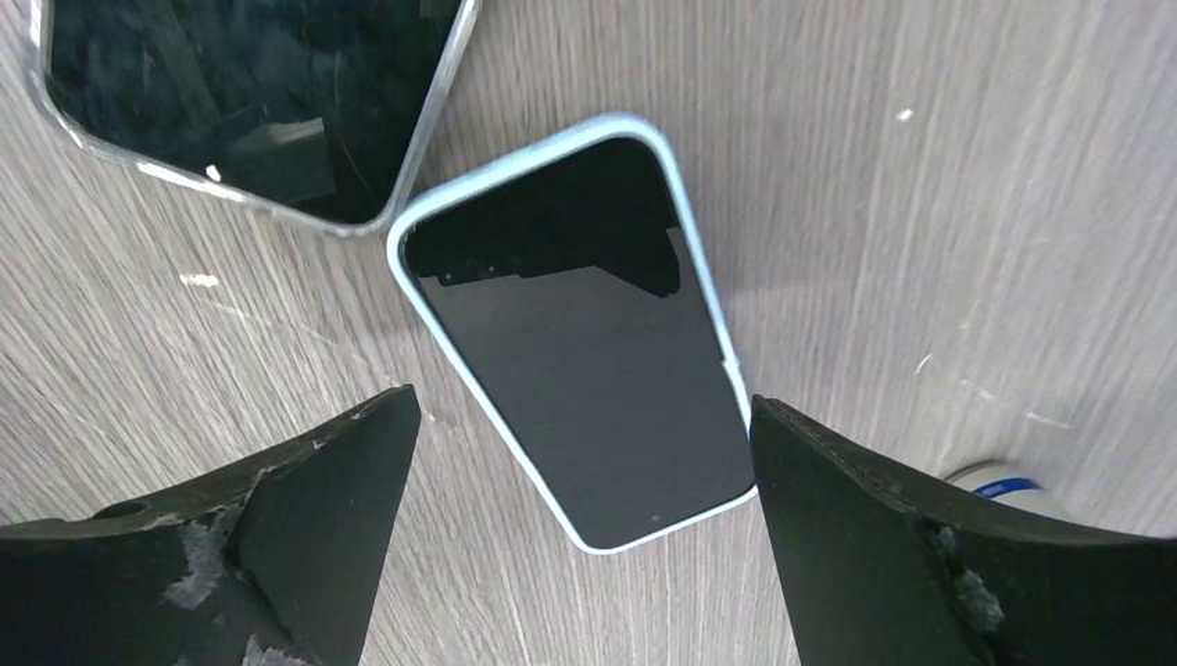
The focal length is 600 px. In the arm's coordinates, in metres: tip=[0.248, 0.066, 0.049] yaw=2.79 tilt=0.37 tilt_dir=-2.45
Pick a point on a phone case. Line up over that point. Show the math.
Phone case: at (615, 125)
Where the gripper would land: (561, 336)
Gap right in the picture ≈ 0.014 m
Gap up in the picture ≈ 0.060 m
Picture right, in the arm's axes = (cos(yaw), sin(yaw)) = (cos(2.79), sin(2.79)) = (-0.939, 0.344)
Picture up, in the arm's axes = (-sin(yaw), cos(yaw)) = (-0.344, -0.939)
Move = gap right · picture right + gap up · picture up = 0.014 · (-0.939, 0.344) + 0.060 · (-0.344, -0.939) = (-0.034, -0.052) m
New position = tip + move = (0.248, 0.066) + (-0.034, -0.052) = (0.214, 0.014) m
Distance to move = √((-0.034)² + (-0.052)²) = 0.062 m
Lined up to begin with (within 0.02 m)? 0.062 ≥ 0.02, so no
